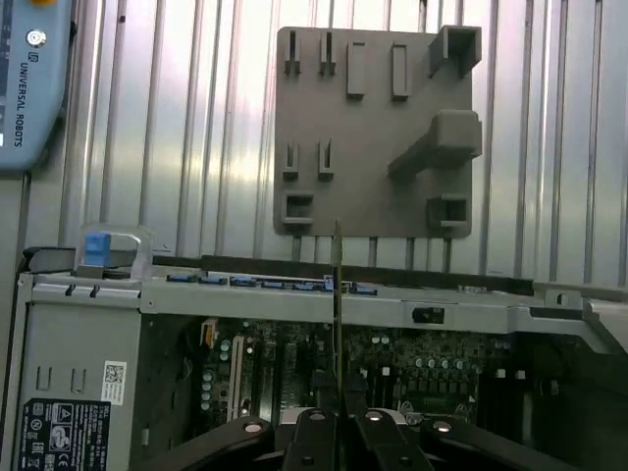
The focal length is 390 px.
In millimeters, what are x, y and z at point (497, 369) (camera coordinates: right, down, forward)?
(183, 127, 383)

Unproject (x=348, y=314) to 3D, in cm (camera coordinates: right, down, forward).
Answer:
(2.2, 4.4, 23.3)

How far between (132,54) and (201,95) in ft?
0.274

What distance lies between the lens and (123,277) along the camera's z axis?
242 millimetres

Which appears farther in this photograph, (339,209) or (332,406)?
(339,209)

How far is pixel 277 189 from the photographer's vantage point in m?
0.396

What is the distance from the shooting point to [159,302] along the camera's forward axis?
0.228 m

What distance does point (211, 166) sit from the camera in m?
0.401

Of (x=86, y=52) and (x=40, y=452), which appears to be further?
(x=86, y=52)

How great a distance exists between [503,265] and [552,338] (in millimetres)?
90

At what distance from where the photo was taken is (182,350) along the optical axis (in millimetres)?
326

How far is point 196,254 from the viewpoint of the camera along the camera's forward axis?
39.6cm

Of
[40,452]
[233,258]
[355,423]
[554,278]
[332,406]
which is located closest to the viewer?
[355,423]

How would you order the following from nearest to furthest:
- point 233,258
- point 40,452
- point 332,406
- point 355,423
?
point 355,423 → point 332,406 → point 40,452 → point 233,258

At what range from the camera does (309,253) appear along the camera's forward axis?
40.3 cm

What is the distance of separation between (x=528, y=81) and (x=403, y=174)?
0.187 m

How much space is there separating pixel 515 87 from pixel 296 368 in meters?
0.379

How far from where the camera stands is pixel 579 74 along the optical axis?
1.397 feet

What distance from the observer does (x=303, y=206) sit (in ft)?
1.287

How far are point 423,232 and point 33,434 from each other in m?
0.352

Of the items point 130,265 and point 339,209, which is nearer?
point 130,265

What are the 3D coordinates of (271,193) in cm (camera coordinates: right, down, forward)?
(-4.2, -4.9, 40.3)

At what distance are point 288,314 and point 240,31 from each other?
1.068 ft
